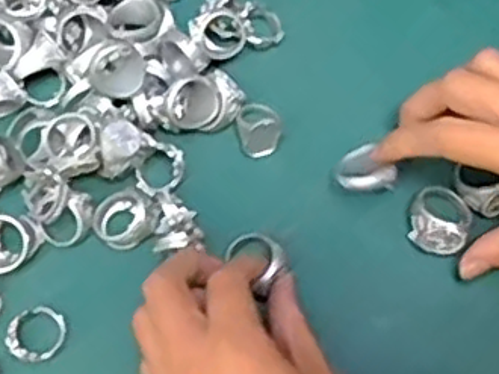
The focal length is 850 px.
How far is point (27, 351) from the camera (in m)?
0.37
